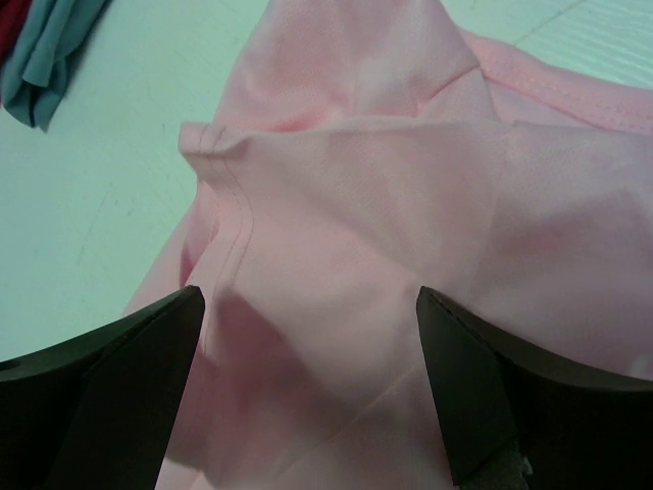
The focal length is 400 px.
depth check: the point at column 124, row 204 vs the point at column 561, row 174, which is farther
point at column 124, row 204

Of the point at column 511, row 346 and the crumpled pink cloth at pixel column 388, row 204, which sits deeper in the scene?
crumpled pink cloth at pixel column 388, row 204

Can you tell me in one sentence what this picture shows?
Two dark gripper fingers are positioned over a rumpled light pink piece of fabric with stitched seams, lying on a pale surface, with some teal and red fabric in the top left corner.

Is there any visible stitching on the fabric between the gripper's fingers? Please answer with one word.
Yes

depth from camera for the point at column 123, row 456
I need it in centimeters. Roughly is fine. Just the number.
9

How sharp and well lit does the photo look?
It is a bit soft and grainy, with fairly dim lighting and shadows on the fabric.

